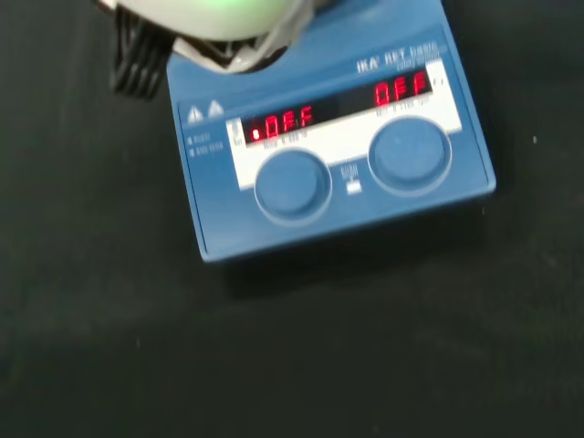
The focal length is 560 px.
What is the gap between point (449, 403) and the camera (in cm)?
26.2

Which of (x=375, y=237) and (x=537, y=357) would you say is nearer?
(x=537, y=357)

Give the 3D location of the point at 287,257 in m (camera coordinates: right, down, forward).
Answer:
(-0.004, 0.022, 0.316)

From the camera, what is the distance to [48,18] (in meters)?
0.48

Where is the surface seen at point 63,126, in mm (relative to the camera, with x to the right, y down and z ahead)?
(-168, -68, 408)

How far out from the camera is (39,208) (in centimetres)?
37.5

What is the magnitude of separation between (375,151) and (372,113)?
0.02 metres

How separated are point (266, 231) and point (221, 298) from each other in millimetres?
52

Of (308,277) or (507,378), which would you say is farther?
(308,277)

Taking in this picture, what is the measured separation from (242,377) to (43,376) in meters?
0.12

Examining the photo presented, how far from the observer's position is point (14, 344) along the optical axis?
33.0cm

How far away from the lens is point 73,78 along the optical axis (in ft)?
1.41

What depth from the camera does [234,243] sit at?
0.29 metres

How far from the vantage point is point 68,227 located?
1.189ft

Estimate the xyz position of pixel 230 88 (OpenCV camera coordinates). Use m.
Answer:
(-0.037, -0.076, 0.321)

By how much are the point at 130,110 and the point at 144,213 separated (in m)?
0.09

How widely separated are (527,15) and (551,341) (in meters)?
0.21

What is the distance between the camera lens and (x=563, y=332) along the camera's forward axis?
0.26m

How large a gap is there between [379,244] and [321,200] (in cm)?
4.5

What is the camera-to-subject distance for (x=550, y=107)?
322 mm
